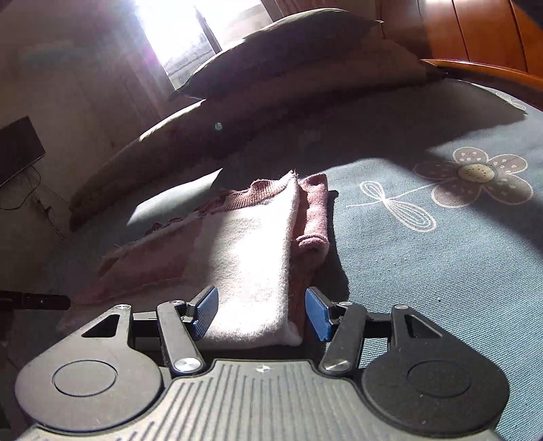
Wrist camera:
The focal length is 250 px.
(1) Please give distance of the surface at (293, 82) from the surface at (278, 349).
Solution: 0.792 meters
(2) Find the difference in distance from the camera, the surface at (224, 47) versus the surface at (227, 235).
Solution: 1.731 meters
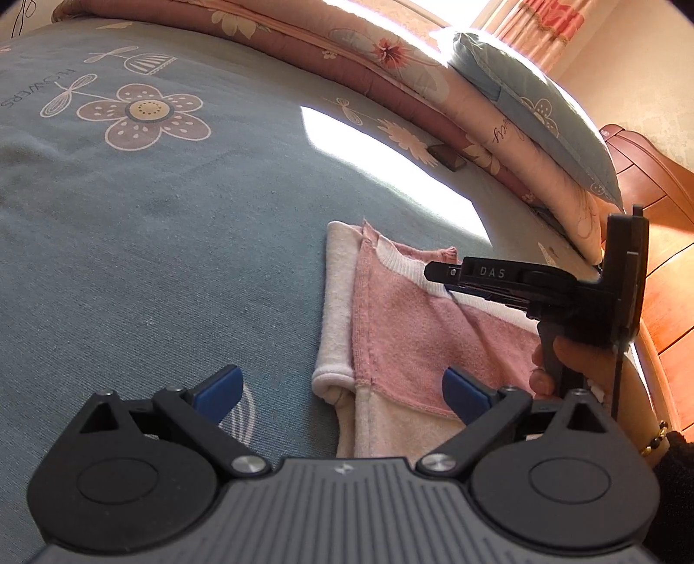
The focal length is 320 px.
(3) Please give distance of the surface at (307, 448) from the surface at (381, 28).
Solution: 0.813 meters
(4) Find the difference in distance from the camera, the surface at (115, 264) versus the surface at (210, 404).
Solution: 0.063 meters
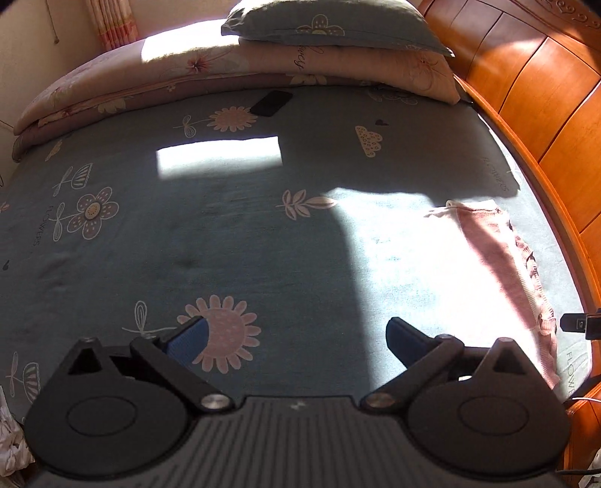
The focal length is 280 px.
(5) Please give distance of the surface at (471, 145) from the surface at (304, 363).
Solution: 0.809 meters
